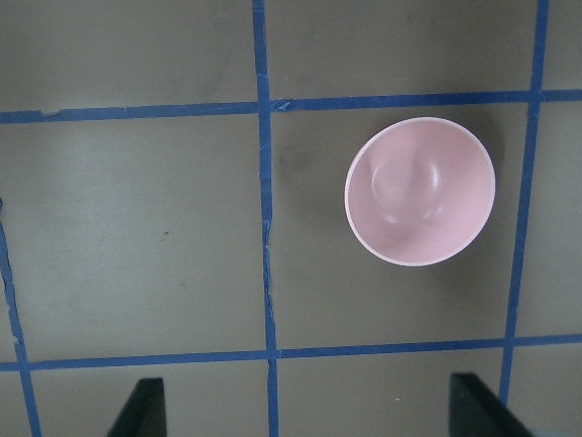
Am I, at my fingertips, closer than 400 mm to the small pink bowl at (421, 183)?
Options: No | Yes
Yes
